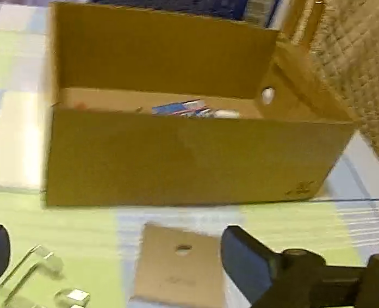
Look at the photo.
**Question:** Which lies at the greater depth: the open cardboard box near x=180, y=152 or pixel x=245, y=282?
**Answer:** The open cardboard box near x=180, y=152 is further away.

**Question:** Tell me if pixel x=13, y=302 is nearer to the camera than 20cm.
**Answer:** no

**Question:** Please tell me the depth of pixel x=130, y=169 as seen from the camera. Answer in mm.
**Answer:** 379mm from the camera.

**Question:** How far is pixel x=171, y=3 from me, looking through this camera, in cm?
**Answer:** That's 54.8cm.

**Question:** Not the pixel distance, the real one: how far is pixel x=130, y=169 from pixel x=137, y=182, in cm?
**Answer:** Close to 2.2cm.

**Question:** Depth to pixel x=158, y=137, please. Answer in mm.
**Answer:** I'd say 358mm.

